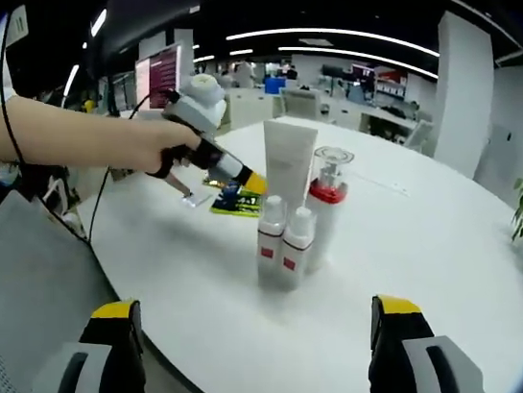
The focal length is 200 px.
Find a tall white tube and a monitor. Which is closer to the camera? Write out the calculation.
Tall white tube: pixel (287, 163), depth ~ 21.8 cm
Monitor: pixel (160, 75), depth ~ 50.3 cm
Compare the depths: 21.8 < 50.3
Closer to the camera: tall white tube
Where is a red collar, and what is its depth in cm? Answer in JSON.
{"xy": [329, 192], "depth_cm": 20.3}
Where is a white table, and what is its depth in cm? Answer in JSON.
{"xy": [413, 269], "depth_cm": 25.9}
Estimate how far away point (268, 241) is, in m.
0.226
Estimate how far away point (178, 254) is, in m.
0.304
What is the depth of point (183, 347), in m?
0.187
